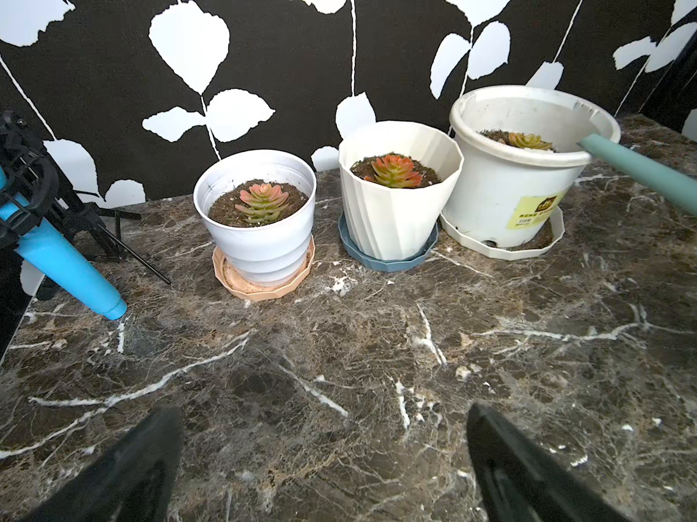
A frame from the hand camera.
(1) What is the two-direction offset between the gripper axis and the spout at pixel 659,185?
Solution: right by 27.4 centimeters, up by 2.6 centimeters
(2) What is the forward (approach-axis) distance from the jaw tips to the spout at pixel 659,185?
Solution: 17.3 centimeters
